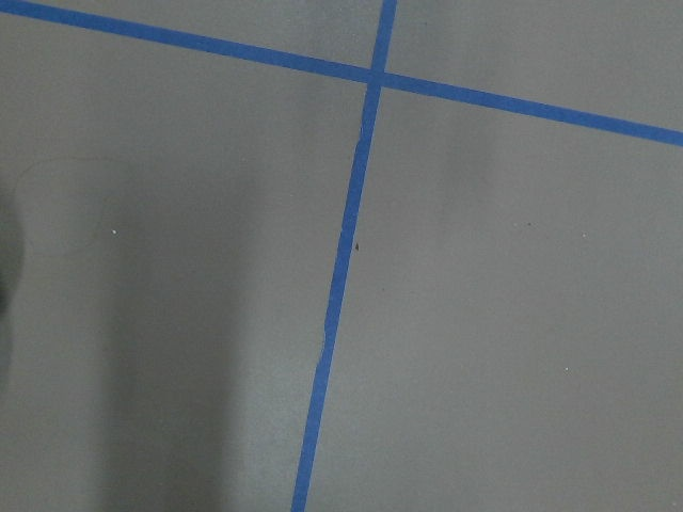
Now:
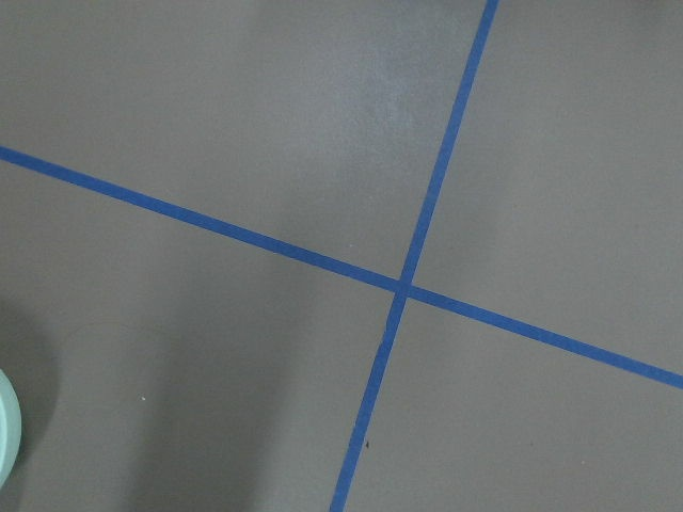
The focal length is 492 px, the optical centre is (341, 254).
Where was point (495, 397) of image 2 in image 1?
[487, 181]
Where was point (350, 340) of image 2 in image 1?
[324, 142]
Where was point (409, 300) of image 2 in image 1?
[384, 89]
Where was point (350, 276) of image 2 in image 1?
[314, 71]
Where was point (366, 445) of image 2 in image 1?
[356, 247]
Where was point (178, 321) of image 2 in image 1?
[136, 146]
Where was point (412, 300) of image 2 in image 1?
[387, 89]
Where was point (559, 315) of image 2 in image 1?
[550, 84]
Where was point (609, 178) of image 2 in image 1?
out of view
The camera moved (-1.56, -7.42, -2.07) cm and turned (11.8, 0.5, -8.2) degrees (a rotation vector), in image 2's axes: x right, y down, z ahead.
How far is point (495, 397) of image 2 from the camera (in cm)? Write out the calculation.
In image 1: (487, 181)
Lens distortion: small
Without the rotation = (487, 181) rotated by (-11.8, -0.5, 8.2) degrees = (483, 304)
Disparity in y = 304 - 397 = -93 px
Pixels from centre = 304 - 254 = 50 px
Depth = (focal length · move down - pixels from centre · move ahead) / disparity = (492 · (-7.42) - 50 · (-2.07)) / (-93) = (-3650.64 - (-103.5)) / (-93) = -3547.14 / (-93) = 38.1 cm
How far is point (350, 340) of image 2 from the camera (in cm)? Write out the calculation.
In image 1: (324, 142)
Lens distortion: small
Without the rotation = (324, 142) rotated by (-11.8, -0.5, 8.2) degrees = (329, 243)
Disparity in y = 243 - 340 = -97 px
Pixels from centre = 243 - 254 = -11 px
Depth = (focal length · move down - pixels from centre · move ahead) / disparity = (492 · (-7.42) - (-11) · (-2.07)) / (-97) = (-3650.64 - 22.77) / (-97) = -3673.41 / (-97) = 37.9 cm
